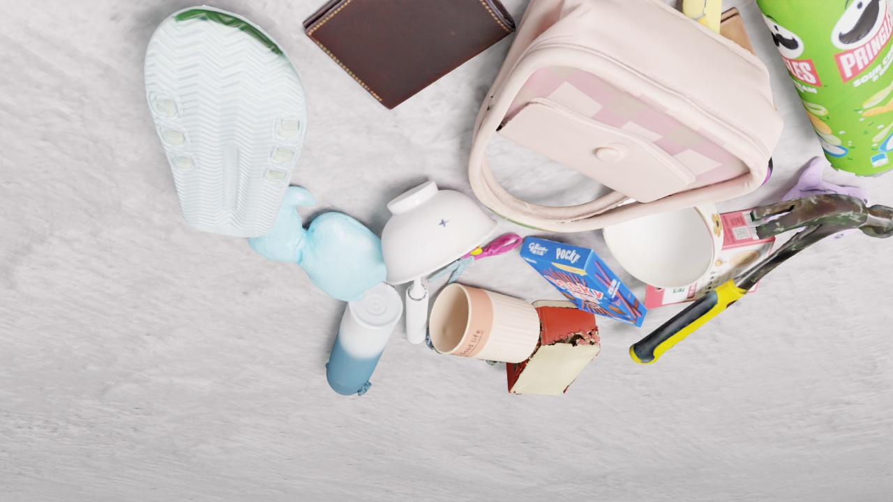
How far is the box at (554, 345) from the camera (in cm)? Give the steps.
Opposite edges: (553, 300), (553, 395)
True size across the view ≈ 12.6 cm
Size in pixels = 395 - 300 = 95 px
Focal length ≈ 640 px
Depth = focal length × true size / size in pixels = 640 × 12.6 / 95 = 84.9 cm
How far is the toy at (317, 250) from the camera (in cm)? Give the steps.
Opposite edges: (277, 215), (384, 280)
True size across the view ≈ 12.7 cm
Size in pixels = √((384 - 277)² + (280 - 215)²) = 125 px
Depth = focal length × true size / size in pixels = 640 × 12.7 / 125 = 65.0 cm
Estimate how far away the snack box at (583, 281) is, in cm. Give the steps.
Opposite edges: (541, 238), (639, 327)
True size across the view ≈ 14.6 cm
Size in pixels = √((639 - 541)² + (327 - 238)²) = 132 px
Depth = focal length × true size / size in pixels = 640 × 14.6 / 132 = 70.8 cm
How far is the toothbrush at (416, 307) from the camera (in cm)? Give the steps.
Opposite edges: (416, 278), (416, 344)
True size across the view ≈ 7.6 cm
Size in pixels = 344 - 278 = 66 px
Depth = focal length × true size / size in pixels = 640 × 7.6 / 66 = 73.7 cm
